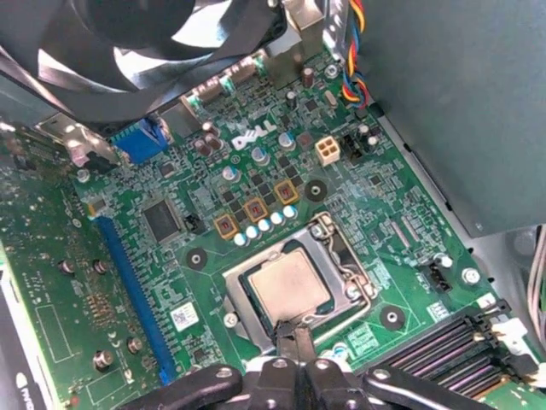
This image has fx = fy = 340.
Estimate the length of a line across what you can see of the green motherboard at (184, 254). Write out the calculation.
Actual span ≈ 18.6 cm
Edge pixels: (22, 300), (423, 187)
Span in the image = √((423 − 22)² + (300 − 187)²) = 417 px
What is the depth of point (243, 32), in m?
0.140
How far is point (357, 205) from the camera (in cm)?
18.3
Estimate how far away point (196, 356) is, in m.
0.178
